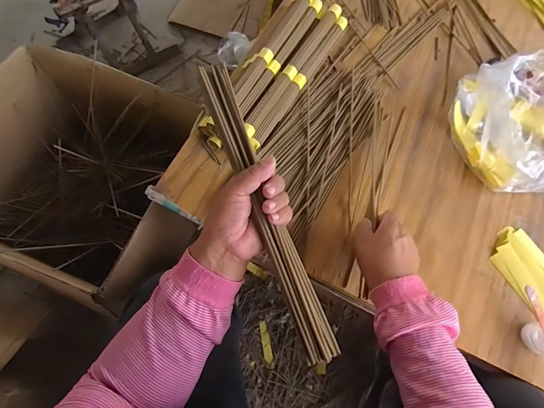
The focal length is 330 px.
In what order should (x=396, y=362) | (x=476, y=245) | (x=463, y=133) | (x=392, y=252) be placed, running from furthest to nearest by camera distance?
(x=463, y=133), (x=476, y=245), (x=392, y=252), (x=396, y=362)

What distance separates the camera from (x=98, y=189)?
0.61m

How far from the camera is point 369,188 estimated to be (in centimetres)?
49.0

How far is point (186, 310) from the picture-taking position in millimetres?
311

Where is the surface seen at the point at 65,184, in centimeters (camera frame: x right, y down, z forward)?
(-39.9, -3.8, 62.4)

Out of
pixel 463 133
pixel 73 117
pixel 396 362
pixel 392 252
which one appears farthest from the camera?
pixel 73 117

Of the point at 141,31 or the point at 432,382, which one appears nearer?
the point at 432,382

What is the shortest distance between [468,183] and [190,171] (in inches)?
16.42

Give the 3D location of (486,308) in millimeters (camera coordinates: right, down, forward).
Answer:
(281, 137, 440)

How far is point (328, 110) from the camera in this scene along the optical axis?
0.53 m

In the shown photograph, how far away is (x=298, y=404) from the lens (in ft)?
2.47

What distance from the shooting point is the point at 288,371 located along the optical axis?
775 millimetres

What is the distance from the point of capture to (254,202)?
327 millimetres

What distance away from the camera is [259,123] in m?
0.49

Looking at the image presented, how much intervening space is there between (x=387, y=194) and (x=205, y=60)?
2.868 ft

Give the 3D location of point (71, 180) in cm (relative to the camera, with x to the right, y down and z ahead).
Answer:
(-38.5, -4.5, 61.7)

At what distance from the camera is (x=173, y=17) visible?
116.5 cm

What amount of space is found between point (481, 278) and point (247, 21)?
42.68 inches

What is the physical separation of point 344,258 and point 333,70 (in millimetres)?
323

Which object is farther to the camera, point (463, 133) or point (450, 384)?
point (463, 133)

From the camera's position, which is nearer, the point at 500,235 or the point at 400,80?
the point at 500,235

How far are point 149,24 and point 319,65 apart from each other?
3.179 ft

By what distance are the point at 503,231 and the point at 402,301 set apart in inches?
10.00
